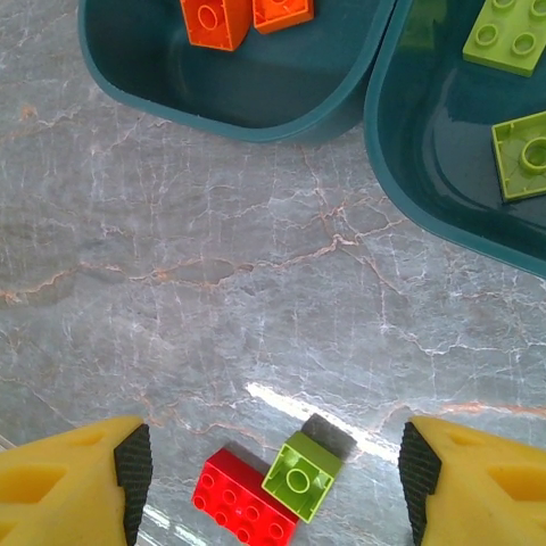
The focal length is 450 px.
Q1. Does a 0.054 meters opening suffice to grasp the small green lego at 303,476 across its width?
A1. yes

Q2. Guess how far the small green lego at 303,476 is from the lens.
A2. 0.242 meters

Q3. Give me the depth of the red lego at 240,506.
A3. 0.257 meters

